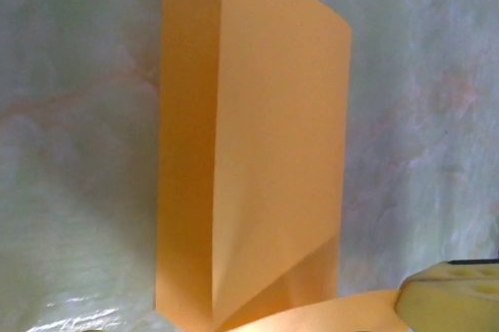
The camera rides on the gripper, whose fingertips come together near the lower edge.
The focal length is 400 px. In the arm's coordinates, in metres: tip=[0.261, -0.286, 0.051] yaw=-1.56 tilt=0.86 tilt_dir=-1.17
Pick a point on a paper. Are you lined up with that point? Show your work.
Paper: pixel (256, 54)
Where the gripper would land if lowered straight down: (139, 281)
Error right in the picture: about 0.046 m
Error up in the picture: about 0.070 m
Picture right, in the arm's axes = (cos(yaw), sin(yaw)) = (cos(-1.56), sin(-1.56)) = (0.011, -1.000)
Picture up, in the arm's axes = (-sin(yaw), cos(yaw)) = (1.000, 0.011)
Move = error right * picture right + error up * picture up = 0.046 * (0.011, -1.000) + 0.070 * (1.000, 0.011) = (0.071, -0.045) m
Target = tip + move = (0.261, -0.286) + (0.071, -0.045) = (0.332, -0.331) m
Length of the move = sqrt(0.071^2 + (-0.045)^2) = 0.084 m
Lined up (within 0.02 m)? 0.084 >= 0.02, so no
